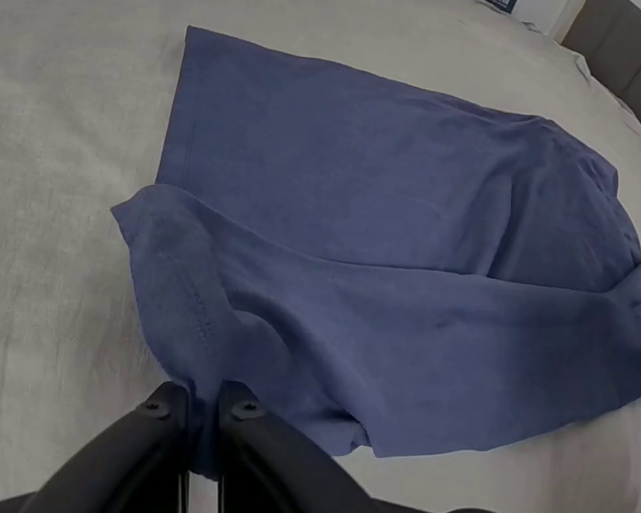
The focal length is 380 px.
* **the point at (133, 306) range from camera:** 18 cm.
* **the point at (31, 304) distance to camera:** 16 cm.
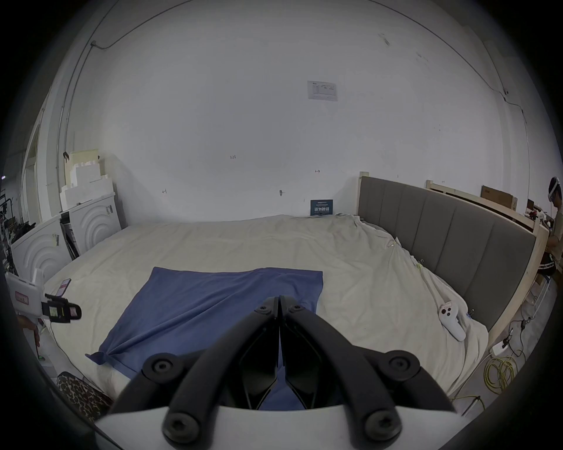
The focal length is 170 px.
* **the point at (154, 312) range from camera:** 36 cm.
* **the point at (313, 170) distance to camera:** 115 cm.
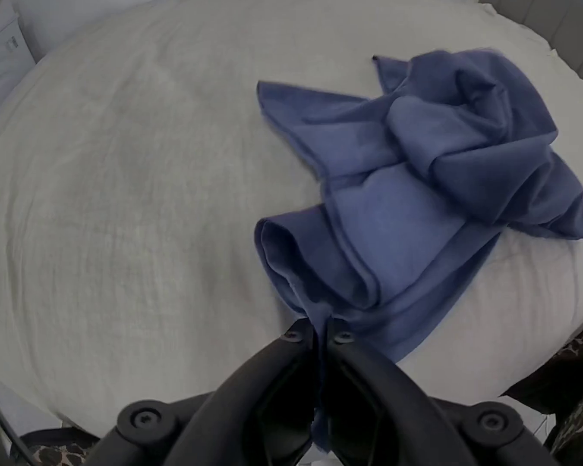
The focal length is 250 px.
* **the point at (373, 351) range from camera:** 8 cm.
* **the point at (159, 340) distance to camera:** 13 cm.
